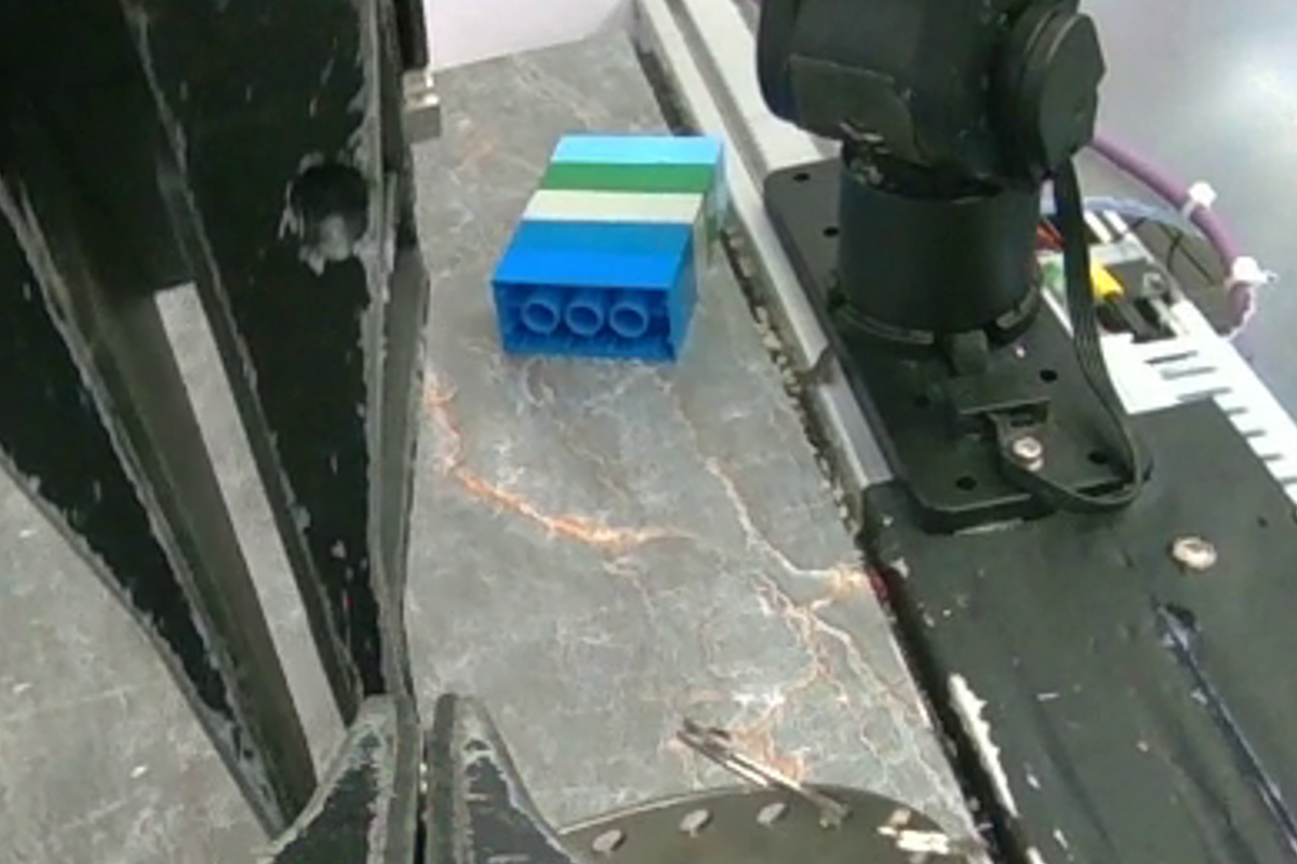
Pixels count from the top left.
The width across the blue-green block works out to 6.8 centimetres.
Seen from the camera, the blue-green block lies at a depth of 50.6 centimetres.
